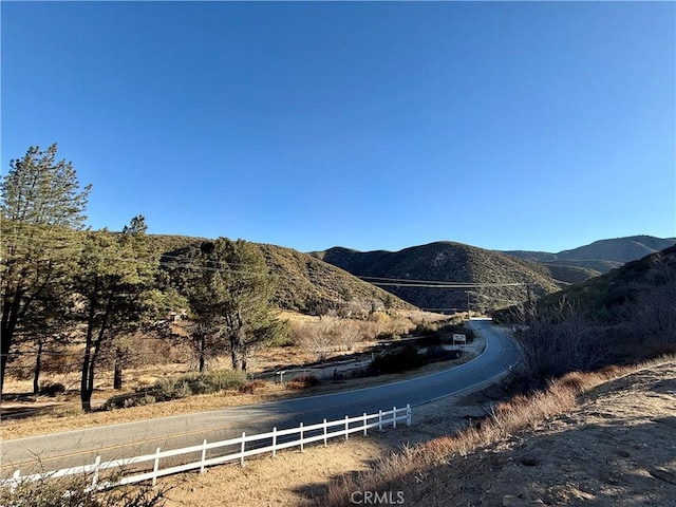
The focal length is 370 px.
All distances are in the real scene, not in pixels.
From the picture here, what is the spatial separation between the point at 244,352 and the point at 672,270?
37528mm

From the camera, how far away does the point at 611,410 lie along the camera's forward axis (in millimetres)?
8844

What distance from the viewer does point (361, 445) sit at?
1270 cm

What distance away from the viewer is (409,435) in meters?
13.7

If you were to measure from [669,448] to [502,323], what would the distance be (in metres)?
59.1

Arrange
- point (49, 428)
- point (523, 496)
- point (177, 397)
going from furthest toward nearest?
point (177, 397)
point (49, 428)
point (523, 496)

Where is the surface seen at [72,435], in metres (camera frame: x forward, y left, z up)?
(13.23, 9.60, -6.59)

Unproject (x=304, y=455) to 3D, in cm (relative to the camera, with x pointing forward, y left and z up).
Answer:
(1142, 104, -631)

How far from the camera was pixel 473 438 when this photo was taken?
878 cm

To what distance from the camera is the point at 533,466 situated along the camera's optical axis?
5.83 metres

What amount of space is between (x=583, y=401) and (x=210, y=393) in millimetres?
17859

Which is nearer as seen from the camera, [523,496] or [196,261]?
[523,496]

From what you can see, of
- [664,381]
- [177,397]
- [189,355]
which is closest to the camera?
[664,381]

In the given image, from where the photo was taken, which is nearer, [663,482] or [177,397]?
[663,482]

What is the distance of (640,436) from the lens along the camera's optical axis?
6.84 metres

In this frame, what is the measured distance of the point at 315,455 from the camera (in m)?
11.5

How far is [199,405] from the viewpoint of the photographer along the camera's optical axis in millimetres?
17688

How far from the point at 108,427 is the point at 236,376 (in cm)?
899

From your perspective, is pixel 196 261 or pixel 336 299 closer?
pixel 196 261

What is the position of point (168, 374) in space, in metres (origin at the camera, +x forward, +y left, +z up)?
(31.92, 14.79, -10.55)

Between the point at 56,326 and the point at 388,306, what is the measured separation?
205ft

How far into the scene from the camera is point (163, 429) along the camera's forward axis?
1387 centimetres

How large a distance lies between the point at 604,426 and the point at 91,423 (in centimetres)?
1731
